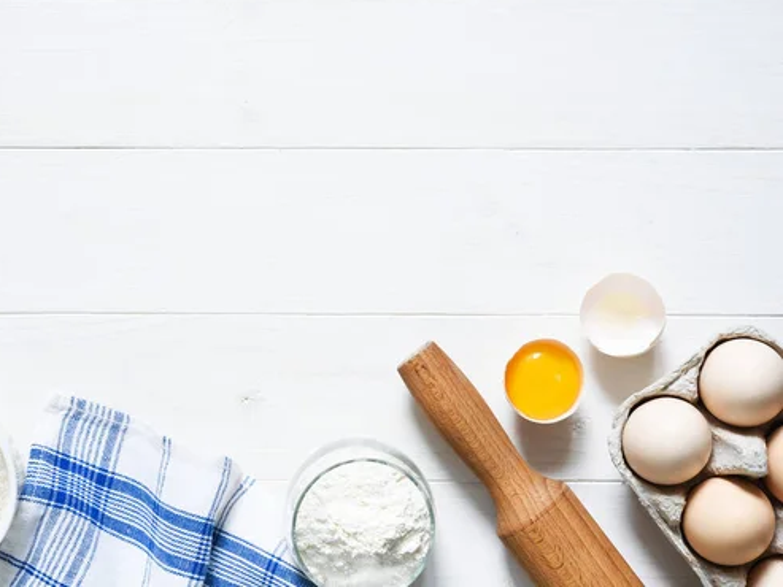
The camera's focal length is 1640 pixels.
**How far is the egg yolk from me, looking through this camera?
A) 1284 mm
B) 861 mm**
B

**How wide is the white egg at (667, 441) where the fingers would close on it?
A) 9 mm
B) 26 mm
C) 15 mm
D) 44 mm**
D

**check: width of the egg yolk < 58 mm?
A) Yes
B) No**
A

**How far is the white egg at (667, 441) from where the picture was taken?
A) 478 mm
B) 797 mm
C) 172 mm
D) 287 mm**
B

